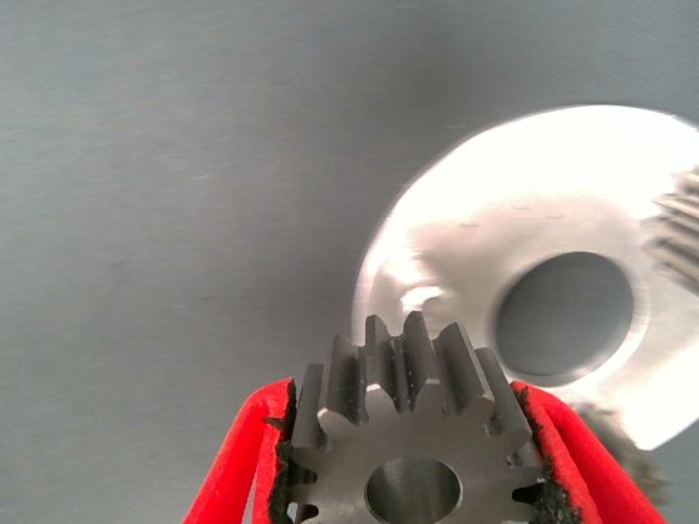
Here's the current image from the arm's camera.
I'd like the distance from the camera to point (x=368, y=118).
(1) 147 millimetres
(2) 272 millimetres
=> 1
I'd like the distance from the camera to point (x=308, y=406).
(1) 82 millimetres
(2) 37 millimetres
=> 1
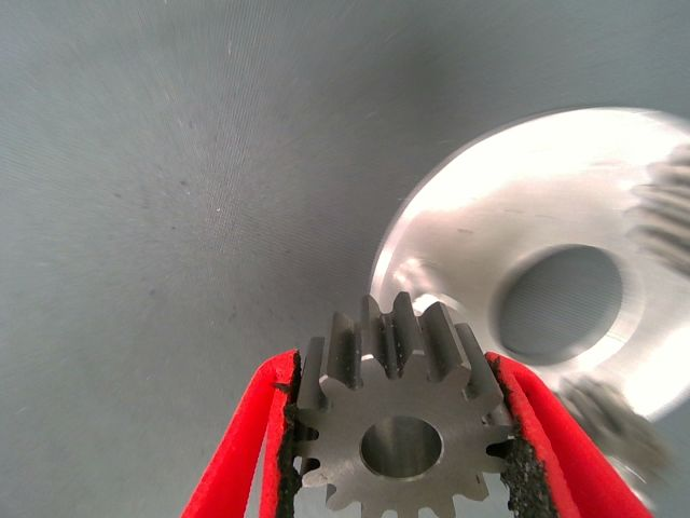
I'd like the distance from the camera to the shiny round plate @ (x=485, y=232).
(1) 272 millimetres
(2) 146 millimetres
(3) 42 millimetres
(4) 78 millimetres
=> 2
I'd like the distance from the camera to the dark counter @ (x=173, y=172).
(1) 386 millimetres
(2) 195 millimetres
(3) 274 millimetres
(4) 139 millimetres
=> 4
